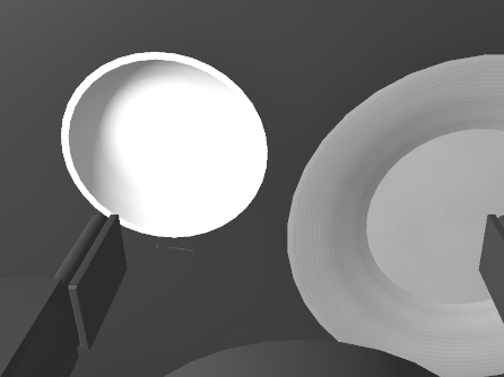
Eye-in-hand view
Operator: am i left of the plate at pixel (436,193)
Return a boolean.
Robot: True
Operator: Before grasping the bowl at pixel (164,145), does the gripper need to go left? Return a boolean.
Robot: True
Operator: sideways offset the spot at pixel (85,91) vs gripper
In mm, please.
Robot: Left by 87 mm
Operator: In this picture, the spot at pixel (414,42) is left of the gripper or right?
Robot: Right
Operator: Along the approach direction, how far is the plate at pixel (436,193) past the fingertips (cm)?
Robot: 8.3 cm
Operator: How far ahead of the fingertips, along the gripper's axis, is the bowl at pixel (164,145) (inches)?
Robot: 3.2 in
